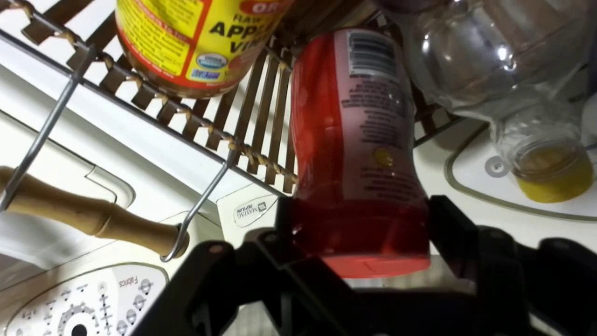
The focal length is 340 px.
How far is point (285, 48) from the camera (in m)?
0.267
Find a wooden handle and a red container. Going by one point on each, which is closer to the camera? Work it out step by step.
Wooden handle: pixel (100, 218), depth ~ 19.0 cm
Red container: pixel (354, 140), depth ~ 15.2 cm
Comparison: 15.2 < 19.0
Closer to the camera: red container
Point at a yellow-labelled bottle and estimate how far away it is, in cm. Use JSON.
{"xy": [201, 42], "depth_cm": 13.8}
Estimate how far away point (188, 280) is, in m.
0.097
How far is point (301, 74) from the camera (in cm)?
18.0
